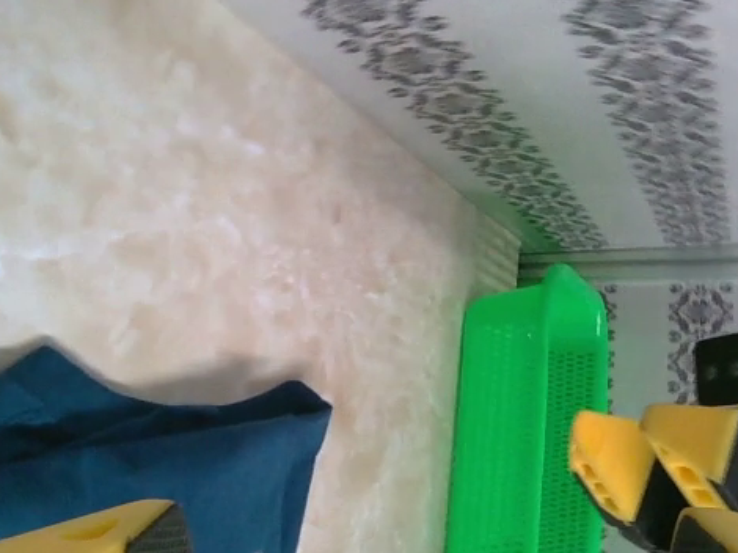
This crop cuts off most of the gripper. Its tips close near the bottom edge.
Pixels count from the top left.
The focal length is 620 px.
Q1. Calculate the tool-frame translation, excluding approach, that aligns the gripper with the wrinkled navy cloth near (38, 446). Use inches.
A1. left: 6.1, down: 3.2

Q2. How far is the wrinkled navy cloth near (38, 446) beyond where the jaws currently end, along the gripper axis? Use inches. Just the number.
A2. 4.8

